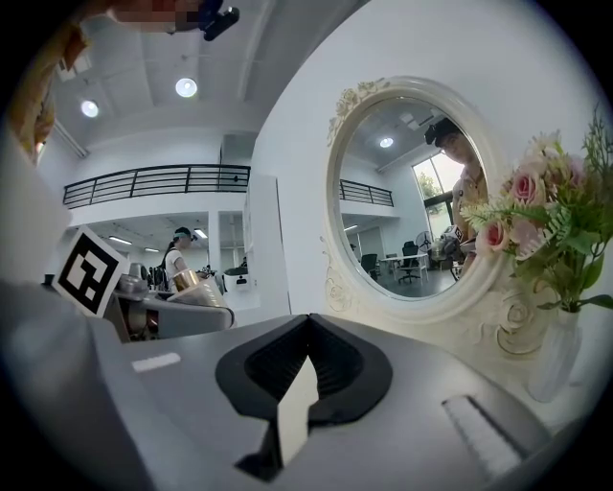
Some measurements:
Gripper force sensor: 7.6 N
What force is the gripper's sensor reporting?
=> 7.6 N
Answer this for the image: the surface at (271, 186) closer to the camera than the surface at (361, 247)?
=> No.
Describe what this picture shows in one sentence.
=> A wide-angle view from a gripper shows an ornate oval mirror reflecting a person, a vase of flowers beside it, and a large room with another person in the background.
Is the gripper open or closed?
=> Closed, with its fingertips together
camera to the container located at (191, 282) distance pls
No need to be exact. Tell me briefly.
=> Maybe 145 mm.
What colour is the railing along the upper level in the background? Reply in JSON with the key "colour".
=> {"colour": "black"}
